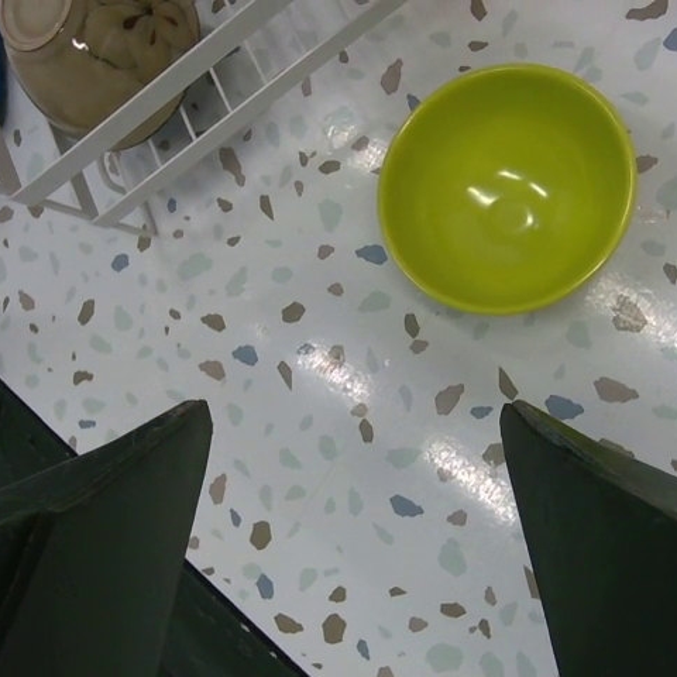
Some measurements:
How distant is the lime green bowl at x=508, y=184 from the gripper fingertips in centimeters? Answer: 17.9 cm.
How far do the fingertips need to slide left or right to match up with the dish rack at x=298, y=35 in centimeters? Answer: Left by 3.6 cm.
